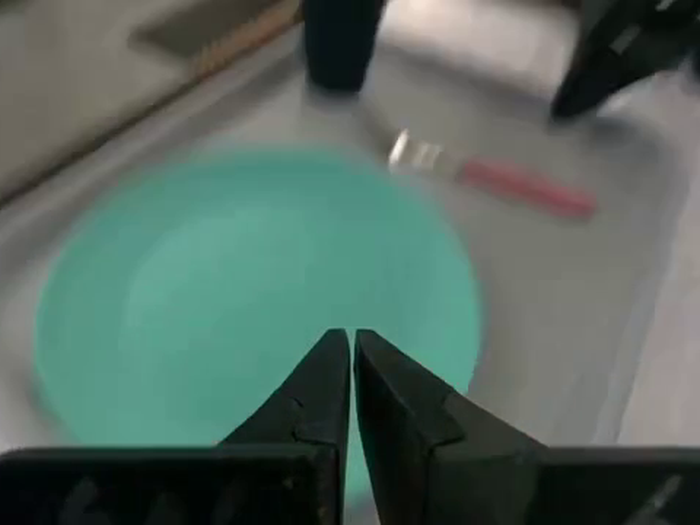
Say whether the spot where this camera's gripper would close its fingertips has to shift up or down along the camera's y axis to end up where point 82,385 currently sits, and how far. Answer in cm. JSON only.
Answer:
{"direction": "down", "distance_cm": 4.3}

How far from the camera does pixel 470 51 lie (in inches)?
19.61

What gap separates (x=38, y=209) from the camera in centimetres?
29.8

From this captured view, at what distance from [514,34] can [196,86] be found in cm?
35.4

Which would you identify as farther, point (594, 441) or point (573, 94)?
point (573, 94)

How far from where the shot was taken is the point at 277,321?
280 millimetres

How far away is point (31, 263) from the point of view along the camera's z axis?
279 mm

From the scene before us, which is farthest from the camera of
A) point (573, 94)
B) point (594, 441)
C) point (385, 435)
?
point (573, 94)

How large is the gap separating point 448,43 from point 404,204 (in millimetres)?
263

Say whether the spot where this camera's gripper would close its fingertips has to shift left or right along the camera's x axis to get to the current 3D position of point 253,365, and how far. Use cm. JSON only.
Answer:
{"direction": "left", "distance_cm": 5.5}

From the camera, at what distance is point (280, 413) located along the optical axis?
0.065 meters

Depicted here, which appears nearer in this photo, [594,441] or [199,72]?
[594,441]

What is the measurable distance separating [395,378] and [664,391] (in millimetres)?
274

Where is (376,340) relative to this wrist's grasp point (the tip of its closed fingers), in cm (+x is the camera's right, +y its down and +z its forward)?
(0.5, -0.4, -1.1)

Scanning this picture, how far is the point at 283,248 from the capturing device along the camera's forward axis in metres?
0.316

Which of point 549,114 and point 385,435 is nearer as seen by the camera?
point 385,435

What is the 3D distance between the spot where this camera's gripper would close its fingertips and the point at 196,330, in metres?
0.186

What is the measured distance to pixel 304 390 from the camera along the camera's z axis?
7.3 cm

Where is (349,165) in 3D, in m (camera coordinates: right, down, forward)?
(-0.001, -0.072, 0.354)

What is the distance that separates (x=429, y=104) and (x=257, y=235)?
0.215m

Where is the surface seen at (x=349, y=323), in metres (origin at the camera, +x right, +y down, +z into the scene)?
(-0.001, 0.037, 0.285)

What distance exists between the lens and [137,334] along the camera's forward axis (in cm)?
26.3

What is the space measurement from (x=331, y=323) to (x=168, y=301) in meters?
0.101

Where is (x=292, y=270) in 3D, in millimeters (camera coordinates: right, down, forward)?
(-38, 5, 305)

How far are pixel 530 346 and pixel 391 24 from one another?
1.306 feet

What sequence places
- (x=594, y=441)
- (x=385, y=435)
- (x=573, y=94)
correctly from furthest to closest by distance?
1. (x=573, y=94)
2. (x=594, y=441)
3. (x=385, y=435)

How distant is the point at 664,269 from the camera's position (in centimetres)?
34.1
